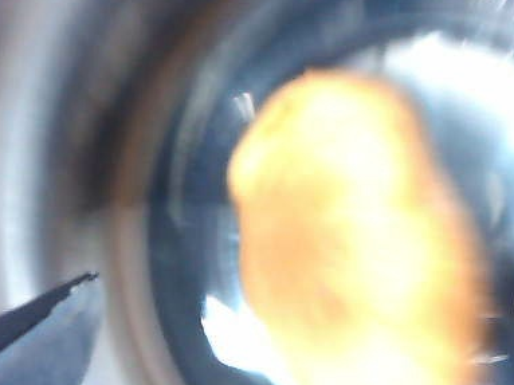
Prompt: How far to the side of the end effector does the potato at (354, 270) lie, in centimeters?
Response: 0.8 centimetres right

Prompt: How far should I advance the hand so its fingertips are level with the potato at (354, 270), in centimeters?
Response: Approximately 2.0 centimetres

